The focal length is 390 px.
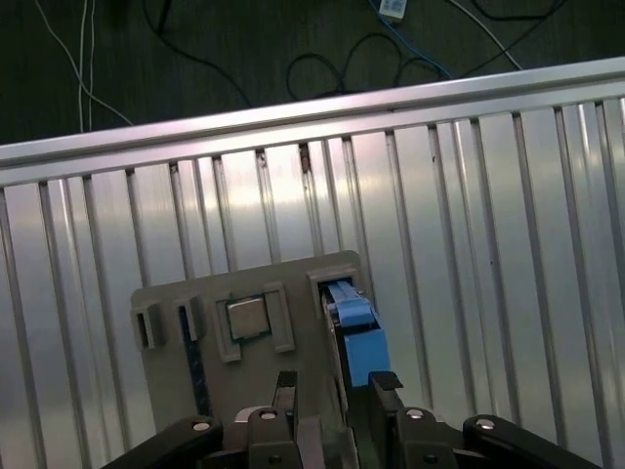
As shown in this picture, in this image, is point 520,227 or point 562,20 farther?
point 562,20

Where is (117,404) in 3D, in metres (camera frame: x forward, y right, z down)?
(0.352, -0.176, 0.151)

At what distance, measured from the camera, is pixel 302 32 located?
1.177 metres

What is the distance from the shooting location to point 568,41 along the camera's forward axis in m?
1.230

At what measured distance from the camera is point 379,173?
0.355m

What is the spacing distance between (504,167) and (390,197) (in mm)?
110

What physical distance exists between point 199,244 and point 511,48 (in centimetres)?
129.1

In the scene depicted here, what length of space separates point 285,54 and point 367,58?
0.828ft

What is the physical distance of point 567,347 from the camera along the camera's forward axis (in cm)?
35.8

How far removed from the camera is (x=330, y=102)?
1.153 ft

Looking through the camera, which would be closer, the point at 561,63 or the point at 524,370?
the point at 524,370

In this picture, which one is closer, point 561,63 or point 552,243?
point 552,243

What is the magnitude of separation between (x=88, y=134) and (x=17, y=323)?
0.185 metres

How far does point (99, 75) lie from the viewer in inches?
46.24

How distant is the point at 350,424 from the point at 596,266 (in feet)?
0.991

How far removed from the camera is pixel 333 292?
0.265 metres

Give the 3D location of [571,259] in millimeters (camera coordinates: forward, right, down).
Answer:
(357, 244, 19)

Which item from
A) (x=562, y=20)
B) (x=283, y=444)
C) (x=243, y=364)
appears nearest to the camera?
(x=283, y=444)

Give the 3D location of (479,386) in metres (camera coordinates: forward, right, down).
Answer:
(0.356, 0.156, 0.137)

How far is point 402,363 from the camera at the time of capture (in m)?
0.355

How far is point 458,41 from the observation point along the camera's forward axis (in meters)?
1.210

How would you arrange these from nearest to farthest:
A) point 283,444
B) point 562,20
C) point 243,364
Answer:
point 283,444 → point 243,364 → point 562,20

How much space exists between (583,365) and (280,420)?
0.369m
